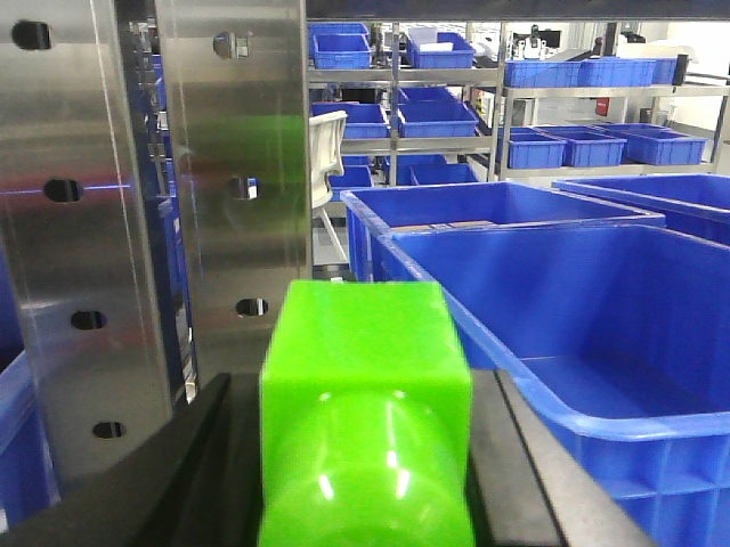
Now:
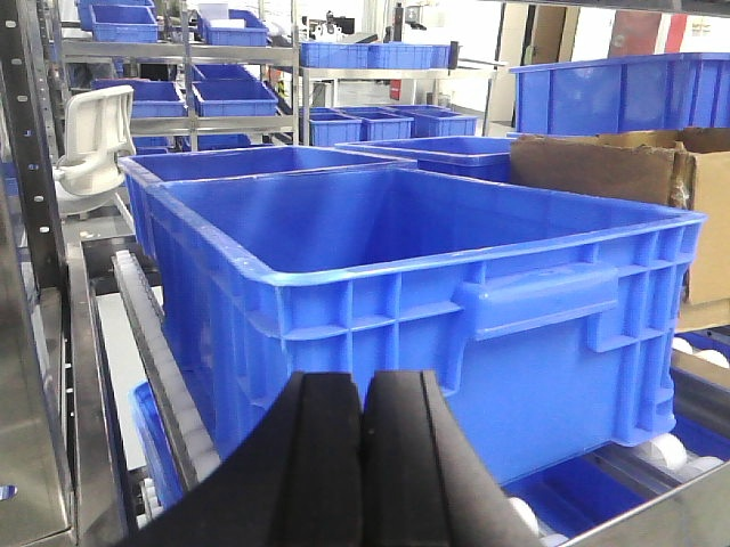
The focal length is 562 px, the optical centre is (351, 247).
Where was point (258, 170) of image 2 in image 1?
[470, 209]
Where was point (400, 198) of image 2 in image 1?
[645, 261]
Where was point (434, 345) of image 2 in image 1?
out of view
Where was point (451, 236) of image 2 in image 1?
[714, 317]
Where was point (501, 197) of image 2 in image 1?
out of view
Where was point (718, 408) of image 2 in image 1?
out of view
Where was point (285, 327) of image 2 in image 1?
hidden
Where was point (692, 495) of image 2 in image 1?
out of view
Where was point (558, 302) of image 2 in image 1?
out of view
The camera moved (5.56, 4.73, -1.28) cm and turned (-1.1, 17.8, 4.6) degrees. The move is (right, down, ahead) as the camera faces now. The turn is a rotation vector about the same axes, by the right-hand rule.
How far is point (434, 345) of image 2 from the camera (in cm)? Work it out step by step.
In image 1: out of view, so can't triangulate
Estimated depth ~ 30.3 cm
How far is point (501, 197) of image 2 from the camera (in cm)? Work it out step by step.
In image 1: out of view, so can't triangulate
Estimated depth ~ 56.0 cm
